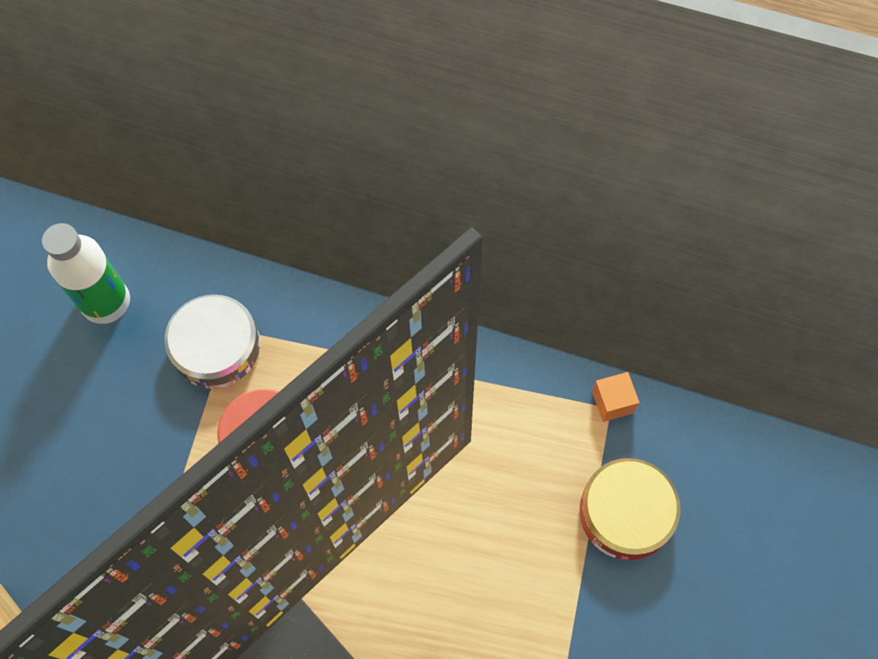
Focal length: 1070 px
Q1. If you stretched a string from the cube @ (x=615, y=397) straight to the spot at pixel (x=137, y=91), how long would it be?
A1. 77.0 cm

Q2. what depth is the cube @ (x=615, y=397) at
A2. 97.3 cm

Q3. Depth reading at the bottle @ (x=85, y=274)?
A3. 95.3 cm

